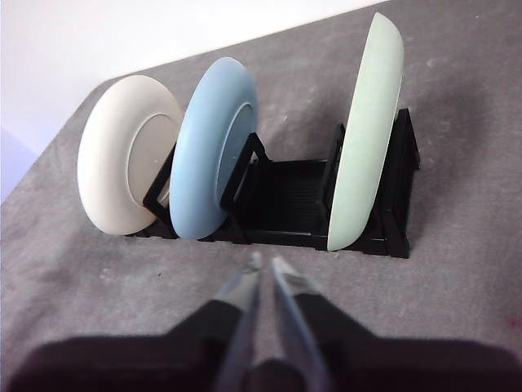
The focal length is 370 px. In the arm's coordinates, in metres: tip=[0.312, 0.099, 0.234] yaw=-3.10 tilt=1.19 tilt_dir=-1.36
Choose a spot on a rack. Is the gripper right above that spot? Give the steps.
Rack: at (286, 205)
Spot straight below the gripper: below the picture
Offset right in the picture ~ -0.057 m
Offset up in the picture ~ 0.231 m
Picture right, in the arm's axes = (cos(yaw), sin(yaw)) = (cos(-3.10), sin(-3.10)) = (-0.999, -0.042)
Picture up, in the arm's axes = (-sin(yaw), cos(yaw)) = (0.042, -0.999)
Move = offset right * picture right + offset up * picture up = -0.057 * (-0.999, -0.042) + 0.231 * (0.042, -0.999) = (0.067, -0.228) m
Target = tip + move = (0.312, 0.099) + (0.067, -0.228) = (0.379, -0.129) m
Length of the move = sqrt(0.067**2 + (-0.228)**2) = 0.238 m
Lined up (within 0.02 m)? 0.238 >= 0.02, so no
